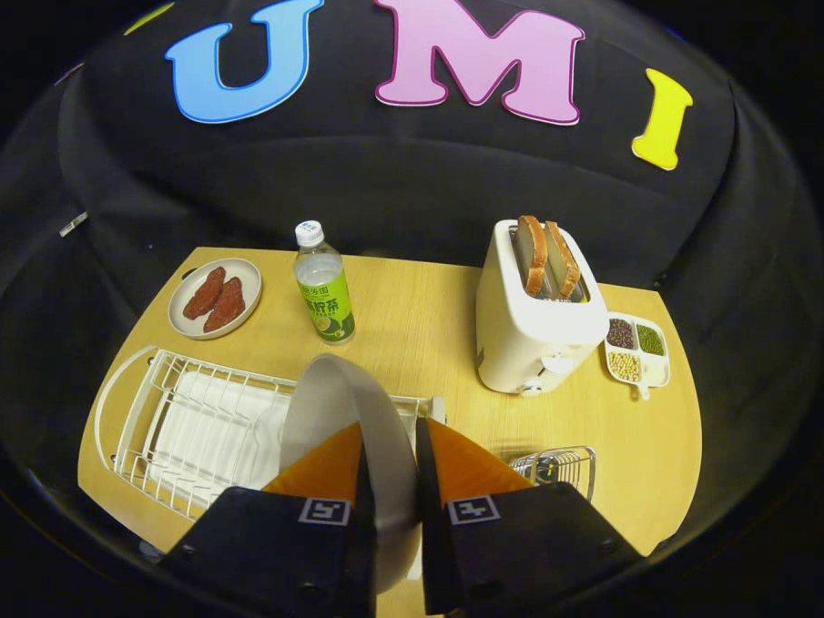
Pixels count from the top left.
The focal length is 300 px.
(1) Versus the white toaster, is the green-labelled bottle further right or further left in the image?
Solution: Left.
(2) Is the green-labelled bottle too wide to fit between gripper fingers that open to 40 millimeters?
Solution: Yes.
